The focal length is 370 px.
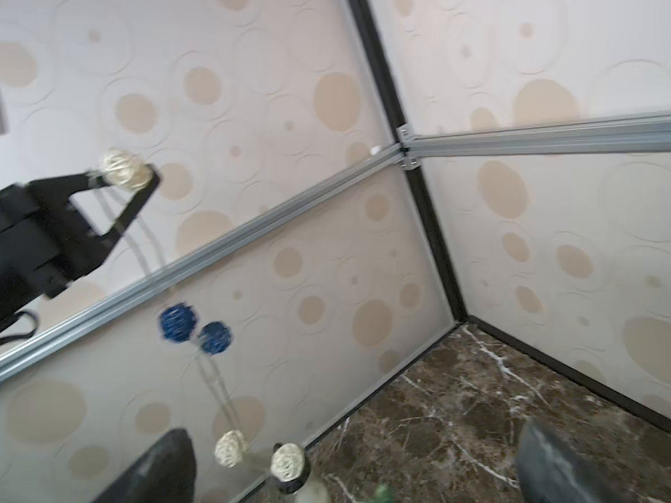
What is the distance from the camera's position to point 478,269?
31.95 inches

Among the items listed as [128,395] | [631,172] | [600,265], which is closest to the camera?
[631,172]

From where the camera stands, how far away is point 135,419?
0.699 metres

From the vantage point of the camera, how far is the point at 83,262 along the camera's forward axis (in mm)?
269

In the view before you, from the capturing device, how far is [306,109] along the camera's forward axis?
27.97 inches

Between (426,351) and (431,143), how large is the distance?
0.445m

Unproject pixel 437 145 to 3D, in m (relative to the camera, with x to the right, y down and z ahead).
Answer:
(0.194, -0.187, 0.680)

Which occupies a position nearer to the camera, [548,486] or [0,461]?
[548,486]

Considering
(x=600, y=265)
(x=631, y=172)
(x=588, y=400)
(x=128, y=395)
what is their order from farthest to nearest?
(x=128, y=395) > (x=588, y=400) > (x=600, y=265) > (x=631, y=172)

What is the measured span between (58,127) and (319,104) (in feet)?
1.379

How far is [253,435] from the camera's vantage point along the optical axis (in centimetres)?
79.8

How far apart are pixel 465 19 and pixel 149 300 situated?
663mm

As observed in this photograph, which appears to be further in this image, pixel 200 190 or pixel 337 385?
pixel 337 385

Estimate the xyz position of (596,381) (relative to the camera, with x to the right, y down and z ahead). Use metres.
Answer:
(0.461, 0.213, 0.644)

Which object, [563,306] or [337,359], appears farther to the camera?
[337,359]

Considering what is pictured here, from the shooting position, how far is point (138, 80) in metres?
0.596

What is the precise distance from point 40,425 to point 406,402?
63.1 centimetres

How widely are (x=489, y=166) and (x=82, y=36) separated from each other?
665 millimetres

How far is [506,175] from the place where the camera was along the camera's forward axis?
60.7 centimetres

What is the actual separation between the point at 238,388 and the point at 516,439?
0.511m

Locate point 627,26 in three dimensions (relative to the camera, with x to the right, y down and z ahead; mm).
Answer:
(303, -217, 359)

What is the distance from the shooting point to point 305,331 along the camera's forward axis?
80.0cm

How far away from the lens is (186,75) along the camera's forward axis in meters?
0.620
